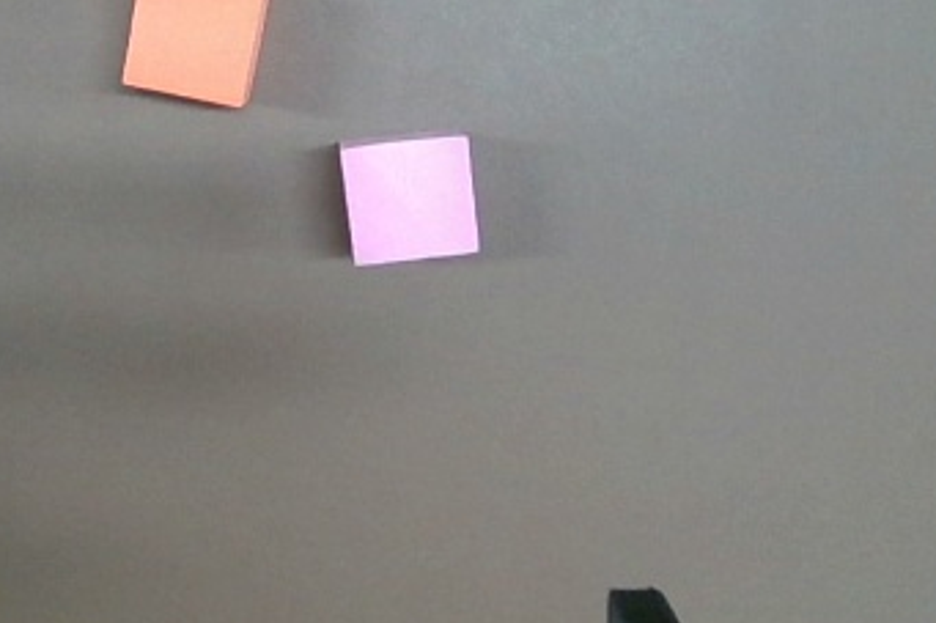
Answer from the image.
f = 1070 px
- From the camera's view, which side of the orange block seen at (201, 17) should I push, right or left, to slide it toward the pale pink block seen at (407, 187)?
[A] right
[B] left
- B
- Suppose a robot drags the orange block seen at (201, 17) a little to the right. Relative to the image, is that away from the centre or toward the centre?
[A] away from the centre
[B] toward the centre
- B
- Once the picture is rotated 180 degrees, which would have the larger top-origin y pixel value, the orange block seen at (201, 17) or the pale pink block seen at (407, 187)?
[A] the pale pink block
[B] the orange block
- B
